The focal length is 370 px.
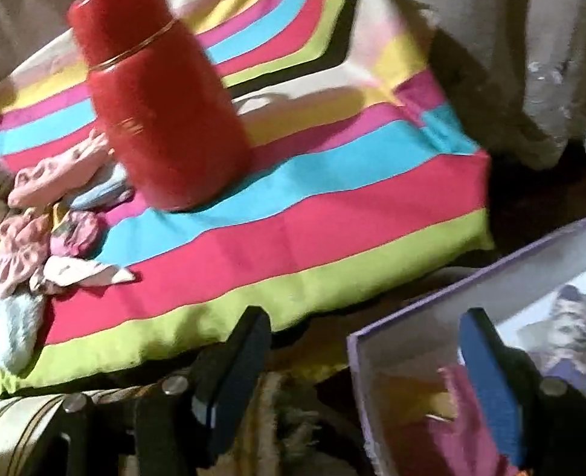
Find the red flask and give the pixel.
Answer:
(162,92)

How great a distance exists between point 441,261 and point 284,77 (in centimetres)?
34.7

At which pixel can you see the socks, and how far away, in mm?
(53, 225), 403 mm

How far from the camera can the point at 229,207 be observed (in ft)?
1.159

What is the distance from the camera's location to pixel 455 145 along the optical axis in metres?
0.322

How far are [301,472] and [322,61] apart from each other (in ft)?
1.602

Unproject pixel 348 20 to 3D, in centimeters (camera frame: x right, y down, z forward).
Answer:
(5.9, -27.2, 40.9)

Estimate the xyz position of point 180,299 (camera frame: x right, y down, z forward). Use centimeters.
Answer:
(-9.8, 5.2, 30.8)

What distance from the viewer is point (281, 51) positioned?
1.767 ft

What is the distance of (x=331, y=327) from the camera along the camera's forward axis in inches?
13.51

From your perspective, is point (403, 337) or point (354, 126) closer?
point (403, 337)

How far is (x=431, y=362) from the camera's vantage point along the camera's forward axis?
0.294 m

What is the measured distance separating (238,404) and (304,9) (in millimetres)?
581

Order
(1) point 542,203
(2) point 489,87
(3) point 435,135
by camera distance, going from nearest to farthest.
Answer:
(3) point 435,135 → (2) point 489,87 → (1) point 542,203

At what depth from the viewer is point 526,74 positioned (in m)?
0.668

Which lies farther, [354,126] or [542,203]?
[542,203]

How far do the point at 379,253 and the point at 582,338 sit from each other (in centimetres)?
17.3

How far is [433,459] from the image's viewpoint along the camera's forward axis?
0.216 m

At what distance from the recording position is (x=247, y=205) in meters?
0.347
